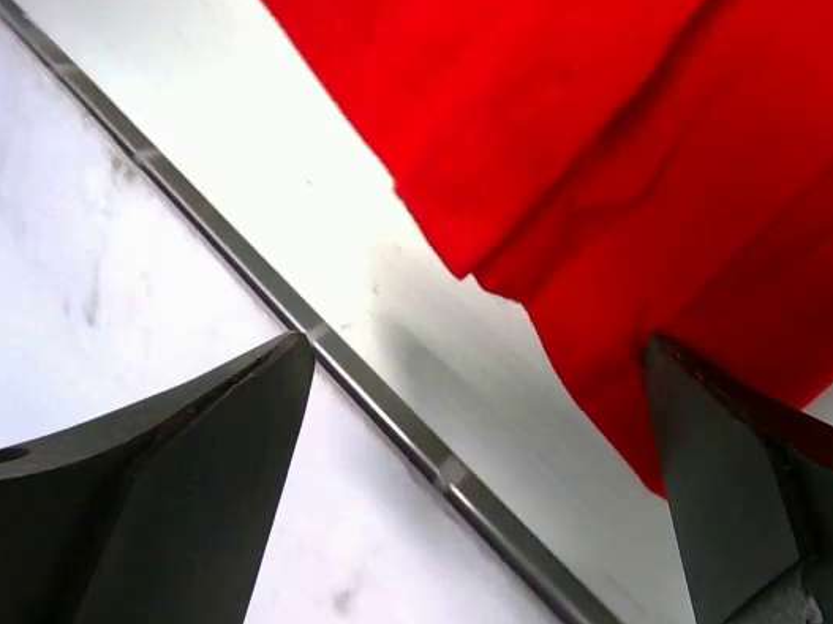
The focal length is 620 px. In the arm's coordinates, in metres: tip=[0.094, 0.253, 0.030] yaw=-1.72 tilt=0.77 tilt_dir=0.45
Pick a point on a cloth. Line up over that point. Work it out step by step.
Cloth: at (701, 117)
Going straight down, the gripper lands at: (516, 325)
Offset right in the image ≈ 0.044 m
Offset up in the image ≈ 0.055 m
Image right, in the arm's axes = (cos(yaw), sin(yaw)) = (cos(-1.72), sin(-1.72)) = (-0.149, -0.989)
Image up, in the arm's axes = (-sin(yaw), cos(yaw)) = (0.989, -0.149)
Move = offset right · image right + offset up · image up = 0.044 · (-0.149, -0.989) + 0.055 · (0.989, -0.149) = (0.048, -0.052) m
Target = tip + move = (0.094, 0.253) + (0.048, -0.052) = (0.142, 0.201) m
Distance to move = √(0.048² + (-0.052)²) = 0.071 m
Lined up before moving (within 0.02 m)? 0.071 ≥ 0.02, so no
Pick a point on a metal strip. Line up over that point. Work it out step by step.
Metal strip: at (528, 556)
Going straight down, the gripper lands at: (516, 325)
Offset right in the image ≈ 0.006 m
Offset up in the image ≈ -0.073 m
Image right, in the arm's axes = (cos(yaw), sin(yaw)) = (cos(-1.72), sin(-1.72)) = (-0.149, -0.989)
Image up, in the arm's axes = (-sin(yaw), cos(yaw)) = (0.989, -0.149)
Move = offset right · image right + offset up · image up = 0.006 · (-0.149, -0.989) + (-0.073) · (0.989, -0.149) = (-0.073, 0.005) m
Target = tip + move = (0.094, 0.253) + (-0.073, 0.005) = (0.021, 0.258) m
Distance to move = √((-0.073)² + 0.005²) = 0.073 m
Lined up before moving (within 0.02 m)? 0.073 ≥ 0.02, so no
